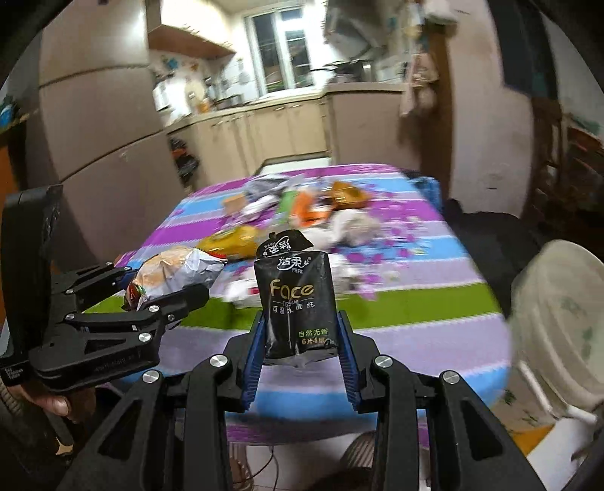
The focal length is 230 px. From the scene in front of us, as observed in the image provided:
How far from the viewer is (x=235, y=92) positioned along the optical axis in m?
2.47

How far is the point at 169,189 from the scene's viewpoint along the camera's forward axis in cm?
87.2

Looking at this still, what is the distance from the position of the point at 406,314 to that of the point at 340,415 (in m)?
0.12

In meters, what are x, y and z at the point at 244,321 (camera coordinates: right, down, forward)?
(-0.063, 0.069, 0.244)

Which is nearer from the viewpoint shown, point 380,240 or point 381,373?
point 381,373

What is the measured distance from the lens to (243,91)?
2481mm

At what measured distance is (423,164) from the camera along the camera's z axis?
117.5 cm

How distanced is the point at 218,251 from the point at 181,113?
2242mm

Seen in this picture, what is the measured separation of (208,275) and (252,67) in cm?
334.4

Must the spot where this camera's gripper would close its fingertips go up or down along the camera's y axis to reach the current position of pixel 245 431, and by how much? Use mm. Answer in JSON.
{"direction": "down", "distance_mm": 107}

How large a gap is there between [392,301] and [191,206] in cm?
55.7

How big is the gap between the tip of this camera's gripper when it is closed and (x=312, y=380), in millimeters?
90

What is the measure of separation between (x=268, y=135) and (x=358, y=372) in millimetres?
2948

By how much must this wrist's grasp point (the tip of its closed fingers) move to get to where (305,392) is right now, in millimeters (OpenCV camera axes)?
(2, 78, 46)

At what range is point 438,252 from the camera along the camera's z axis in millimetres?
284

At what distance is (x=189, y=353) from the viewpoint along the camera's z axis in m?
0.22

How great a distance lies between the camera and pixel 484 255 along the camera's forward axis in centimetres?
70.0

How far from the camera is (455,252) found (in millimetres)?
279

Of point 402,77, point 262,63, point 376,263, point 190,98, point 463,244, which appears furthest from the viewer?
point 262,63

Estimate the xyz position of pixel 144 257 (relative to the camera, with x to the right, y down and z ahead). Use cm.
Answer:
(-32.8, -0.2, 40.8)

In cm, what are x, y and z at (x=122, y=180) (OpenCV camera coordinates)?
(-61.6, -26.6, 59.1)

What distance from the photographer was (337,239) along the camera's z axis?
0.30m

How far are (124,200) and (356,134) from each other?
3.865 feet

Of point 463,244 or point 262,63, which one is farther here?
point 262,63

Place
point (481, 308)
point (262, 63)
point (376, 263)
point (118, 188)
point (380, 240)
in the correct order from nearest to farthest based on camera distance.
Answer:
1. point (481, 308)
2. point (376, 263)
3. point (380, 240)
4. point (118, 188)
5. point (262, 63)

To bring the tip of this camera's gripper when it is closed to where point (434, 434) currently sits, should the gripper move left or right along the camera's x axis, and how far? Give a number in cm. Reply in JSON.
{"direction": "right", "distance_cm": 4.3}

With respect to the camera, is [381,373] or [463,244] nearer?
[381,373]
